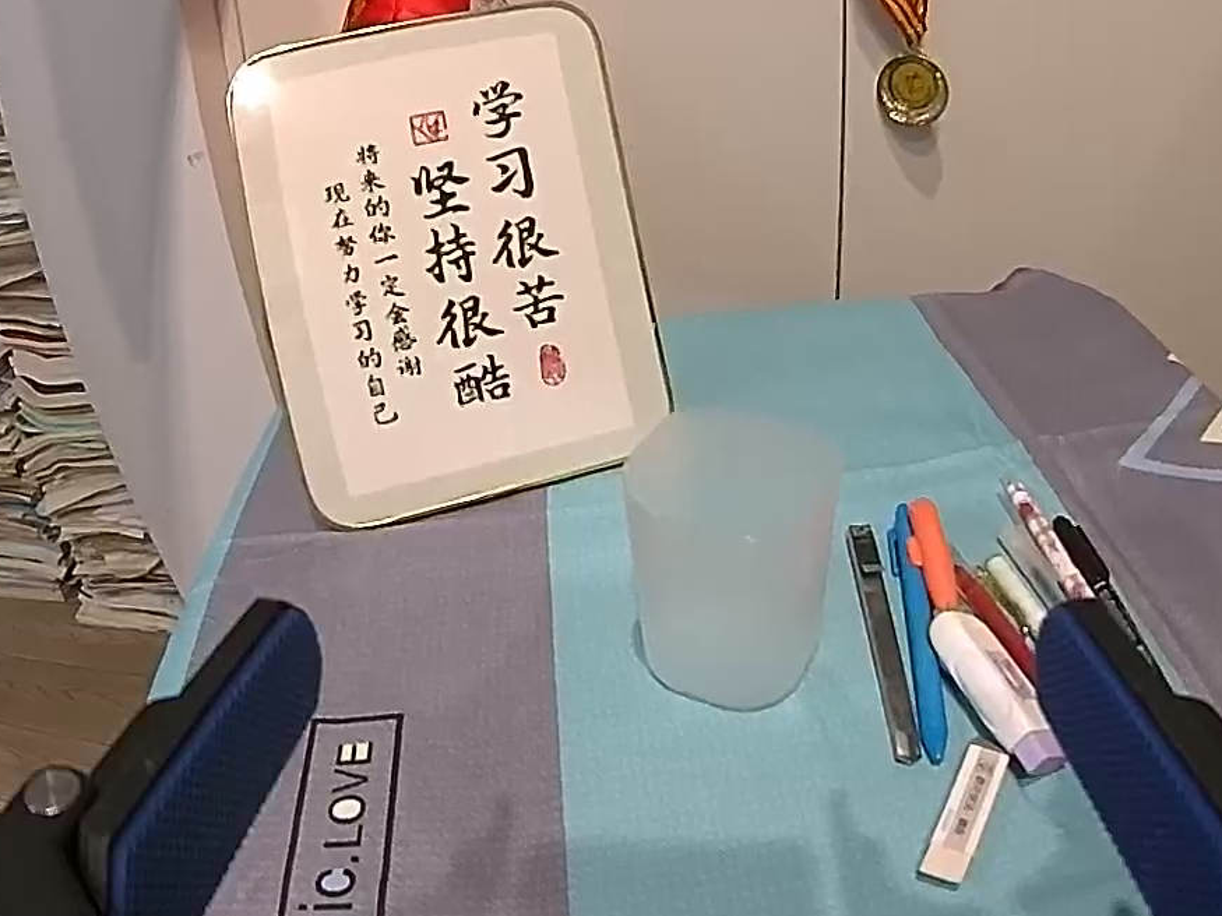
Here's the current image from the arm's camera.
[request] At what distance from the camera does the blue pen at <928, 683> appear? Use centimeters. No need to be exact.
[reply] Roughly 30 cm.
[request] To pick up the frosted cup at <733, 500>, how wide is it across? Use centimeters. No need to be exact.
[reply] Roughly 7 cm.
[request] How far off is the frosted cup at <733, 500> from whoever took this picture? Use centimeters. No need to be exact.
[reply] Roughly 31 cm.
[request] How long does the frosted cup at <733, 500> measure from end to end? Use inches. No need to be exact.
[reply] Roughly 4 in.
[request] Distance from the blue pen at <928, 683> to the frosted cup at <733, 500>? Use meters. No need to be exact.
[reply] Roughly 0.10 m.
